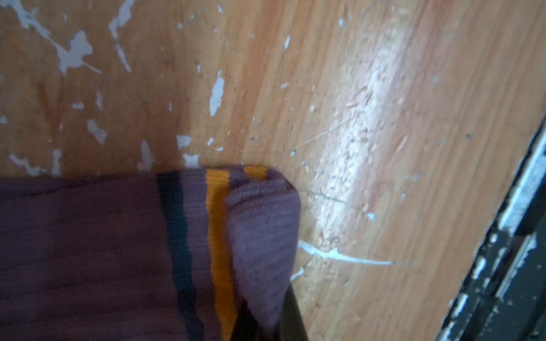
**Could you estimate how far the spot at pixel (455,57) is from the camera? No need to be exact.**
9 cm

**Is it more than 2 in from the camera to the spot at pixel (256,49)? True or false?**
True

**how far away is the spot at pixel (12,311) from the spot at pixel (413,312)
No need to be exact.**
19 cm

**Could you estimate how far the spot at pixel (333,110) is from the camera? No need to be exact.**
10 cm

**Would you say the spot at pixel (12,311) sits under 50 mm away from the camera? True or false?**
False

